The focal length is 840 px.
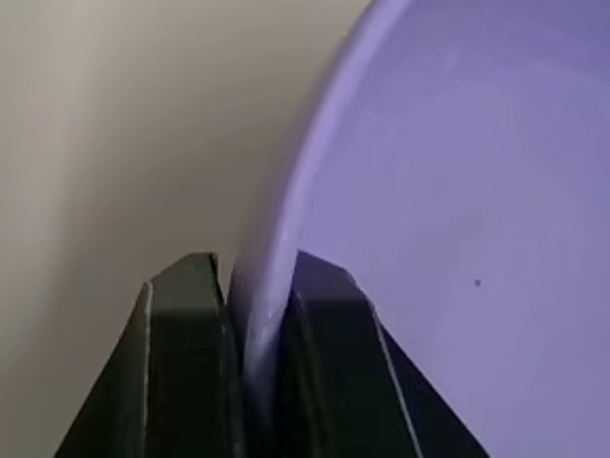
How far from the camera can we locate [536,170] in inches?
5.21

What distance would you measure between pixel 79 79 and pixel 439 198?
6.9 cm

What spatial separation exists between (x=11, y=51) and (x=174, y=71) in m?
0.030

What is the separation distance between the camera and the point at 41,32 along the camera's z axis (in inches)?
5.88

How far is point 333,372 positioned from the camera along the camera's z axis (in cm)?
6.8

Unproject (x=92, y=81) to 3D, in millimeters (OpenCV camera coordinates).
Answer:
(-39, -27, 149)

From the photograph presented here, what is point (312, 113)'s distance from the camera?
0.248ft

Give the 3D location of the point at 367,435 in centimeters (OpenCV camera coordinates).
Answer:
(0.5, 1.6, 6.5)

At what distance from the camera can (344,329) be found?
0.072 metres

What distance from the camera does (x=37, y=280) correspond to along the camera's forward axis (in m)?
0.136

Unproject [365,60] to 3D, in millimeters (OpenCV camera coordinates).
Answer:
(5, -15, 75)

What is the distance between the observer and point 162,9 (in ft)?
0.515

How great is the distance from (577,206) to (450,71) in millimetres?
33

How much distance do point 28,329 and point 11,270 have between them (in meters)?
0.011

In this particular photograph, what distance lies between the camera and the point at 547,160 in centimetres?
13.3

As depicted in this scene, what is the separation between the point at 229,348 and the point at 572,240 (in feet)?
0.268

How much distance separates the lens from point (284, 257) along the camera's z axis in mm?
73
